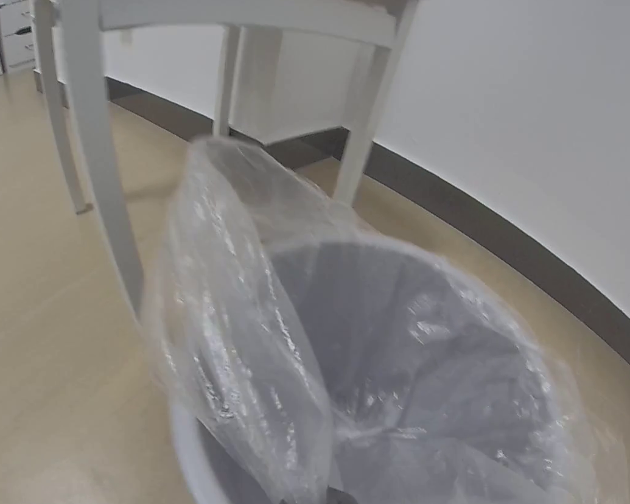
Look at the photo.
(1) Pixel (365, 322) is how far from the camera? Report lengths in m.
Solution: Approx. 0.242m.
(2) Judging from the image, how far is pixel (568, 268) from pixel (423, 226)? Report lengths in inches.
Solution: Approx. 14.7in.
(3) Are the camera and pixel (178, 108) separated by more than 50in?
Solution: Nope.
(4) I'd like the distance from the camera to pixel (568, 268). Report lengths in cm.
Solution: Approx. 63.6cm.
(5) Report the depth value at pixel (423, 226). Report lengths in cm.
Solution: Approx. 75.8cm.
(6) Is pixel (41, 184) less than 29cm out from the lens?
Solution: Nope.
